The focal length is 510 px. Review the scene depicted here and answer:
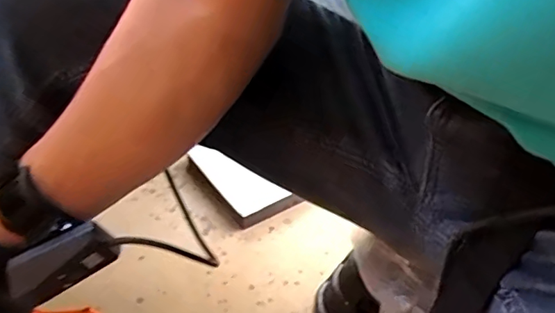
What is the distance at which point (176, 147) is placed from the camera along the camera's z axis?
1.134 ft

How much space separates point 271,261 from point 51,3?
0.445 meters

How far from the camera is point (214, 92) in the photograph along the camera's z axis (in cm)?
33.1

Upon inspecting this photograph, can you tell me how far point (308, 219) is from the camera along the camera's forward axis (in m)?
0.763

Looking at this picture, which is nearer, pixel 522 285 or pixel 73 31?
pixel 522 285

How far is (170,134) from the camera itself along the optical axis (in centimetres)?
33.2

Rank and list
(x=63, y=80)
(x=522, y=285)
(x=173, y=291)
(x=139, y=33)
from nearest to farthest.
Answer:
(x=522, y=285)
(x=139, y=33)
(x=63, y=80)
(x=173, y=291)

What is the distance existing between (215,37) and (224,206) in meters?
0.502

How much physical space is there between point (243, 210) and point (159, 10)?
0.465 meters

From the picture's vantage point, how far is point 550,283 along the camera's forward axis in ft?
0.752

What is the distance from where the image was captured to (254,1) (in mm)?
310

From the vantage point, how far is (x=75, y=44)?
0.392 metres

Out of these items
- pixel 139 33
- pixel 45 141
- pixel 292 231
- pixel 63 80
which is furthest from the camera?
pixel 292 231

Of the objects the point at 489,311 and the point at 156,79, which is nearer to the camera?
the point at 489,311

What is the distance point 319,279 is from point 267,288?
70 millimetres

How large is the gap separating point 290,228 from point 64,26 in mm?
456

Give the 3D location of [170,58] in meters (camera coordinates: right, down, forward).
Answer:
(-0.065, -0.059, 0.309)

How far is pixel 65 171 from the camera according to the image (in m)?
0.337

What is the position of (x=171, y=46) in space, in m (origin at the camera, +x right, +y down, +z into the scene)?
(-0.064, -0.066, 0.306)

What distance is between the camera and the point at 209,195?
0.771m

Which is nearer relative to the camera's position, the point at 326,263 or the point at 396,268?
the point at 396,268

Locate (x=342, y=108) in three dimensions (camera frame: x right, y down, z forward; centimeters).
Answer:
(4.7, -3.5, 36.7)

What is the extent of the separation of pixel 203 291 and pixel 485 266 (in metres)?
0.463
